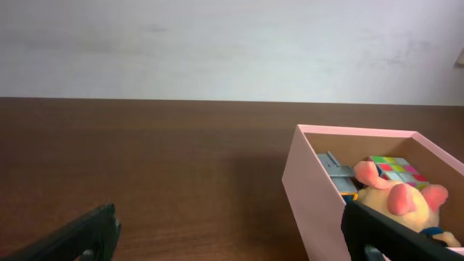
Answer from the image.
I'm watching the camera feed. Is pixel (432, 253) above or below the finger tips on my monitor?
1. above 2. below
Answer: 2
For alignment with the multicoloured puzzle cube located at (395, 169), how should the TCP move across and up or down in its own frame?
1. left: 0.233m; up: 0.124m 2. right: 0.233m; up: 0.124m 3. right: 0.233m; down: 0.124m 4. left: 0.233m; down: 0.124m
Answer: 3
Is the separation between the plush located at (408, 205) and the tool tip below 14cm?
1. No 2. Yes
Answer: 1
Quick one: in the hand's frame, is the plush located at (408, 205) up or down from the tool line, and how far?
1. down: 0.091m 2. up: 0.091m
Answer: 1
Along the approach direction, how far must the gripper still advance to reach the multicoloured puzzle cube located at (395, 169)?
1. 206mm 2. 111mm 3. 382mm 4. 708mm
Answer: 1
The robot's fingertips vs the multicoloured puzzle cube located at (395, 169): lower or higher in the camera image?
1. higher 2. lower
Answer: 2
